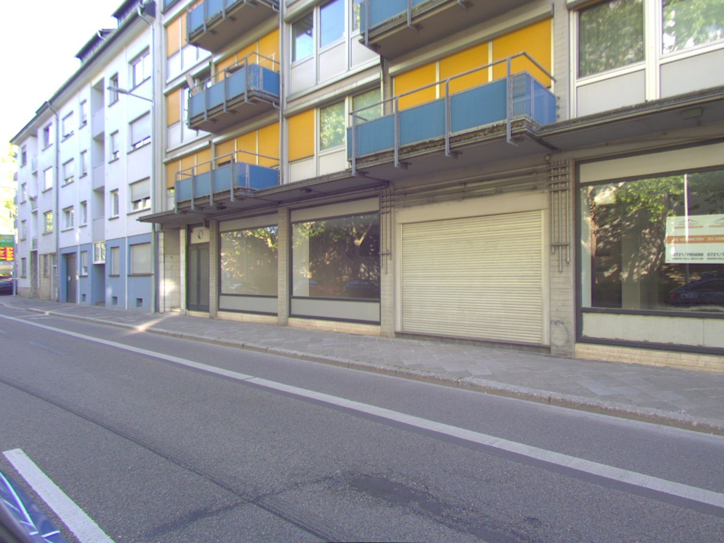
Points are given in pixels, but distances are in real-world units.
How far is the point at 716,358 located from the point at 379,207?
7.01 m

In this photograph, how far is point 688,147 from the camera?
6.71 metres

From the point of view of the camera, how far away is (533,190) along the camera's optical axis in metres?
8.24

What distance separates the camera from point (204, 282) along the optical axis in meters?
16.4

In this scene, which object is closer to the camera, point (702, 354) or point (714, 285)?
point (702, 354)

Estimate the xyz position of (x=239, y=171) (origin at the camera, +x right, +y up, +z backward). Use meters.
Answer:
(-3.31, 2.64, -12.33)

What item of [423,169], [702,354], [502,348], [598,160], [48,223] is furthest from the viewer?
[48,223]

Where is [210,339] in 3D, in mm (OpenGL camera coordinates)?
(-3848, -1671, -11596)

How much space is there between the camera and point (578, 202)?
7729 mm

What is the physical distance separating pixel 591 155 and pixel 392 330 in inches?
211

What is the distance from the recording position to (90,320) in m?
17.7

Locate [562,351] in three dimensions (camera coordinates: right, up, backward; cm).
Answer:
(351, -136, -780)

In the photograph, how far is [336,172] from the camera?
1032 centimetres

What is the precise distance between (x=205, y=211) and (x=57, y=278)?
67.0ft

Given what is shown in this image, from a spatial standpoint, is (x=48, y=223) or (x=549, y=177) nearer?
(x=549, y=177)

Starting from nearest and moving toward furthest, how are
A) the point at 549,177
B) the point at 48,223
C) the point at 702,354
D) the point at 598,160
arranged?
the point at 702,354 → the point at 598,160 → the point at 549,177 → the point at 48,223

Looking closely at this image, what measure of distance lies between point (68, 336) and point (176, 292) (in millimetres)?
6165

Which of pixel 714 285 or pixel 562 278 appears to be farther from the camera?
pixel 714 285

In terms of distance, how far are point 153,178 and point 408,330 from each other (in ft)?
45.2

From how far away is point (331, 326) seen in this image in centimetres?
1190

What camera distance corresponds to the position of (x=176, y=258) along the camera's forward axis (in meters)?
19.0

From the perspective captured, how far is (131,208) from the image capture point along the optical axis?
21336mm

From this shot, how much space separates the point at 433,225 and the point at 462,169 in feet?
4.35
